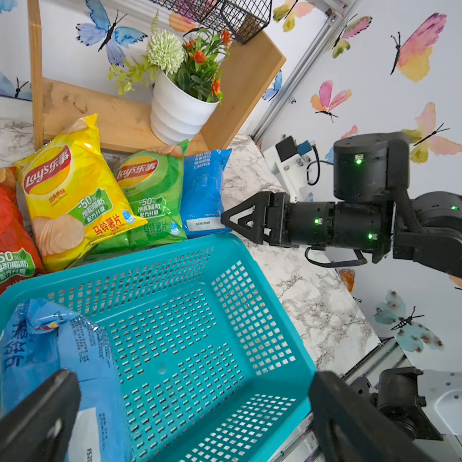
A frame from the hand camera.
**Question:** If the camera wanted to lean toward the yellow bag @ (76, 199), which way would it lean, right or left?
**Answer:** left

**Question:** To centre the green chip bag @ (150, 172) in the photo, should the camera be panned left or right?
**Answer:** left

